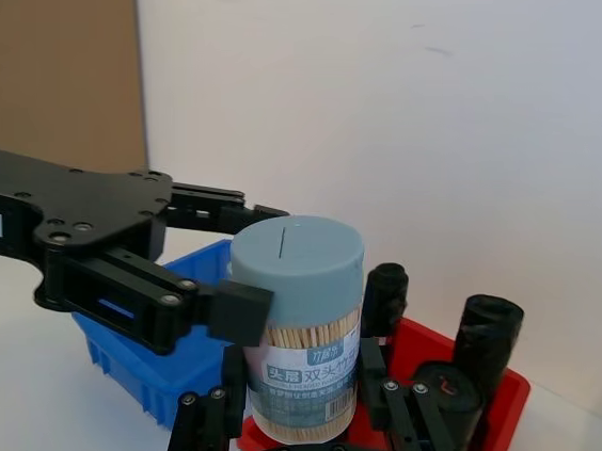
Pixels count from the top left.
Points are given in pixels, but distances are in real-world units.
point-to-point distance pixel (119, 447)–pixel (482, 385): 34cm
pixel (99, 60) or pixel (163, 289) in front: pixel (163, 289)
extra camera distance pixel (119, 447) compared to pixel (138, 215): 23cm
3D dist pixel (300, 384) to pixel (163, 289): 6cm
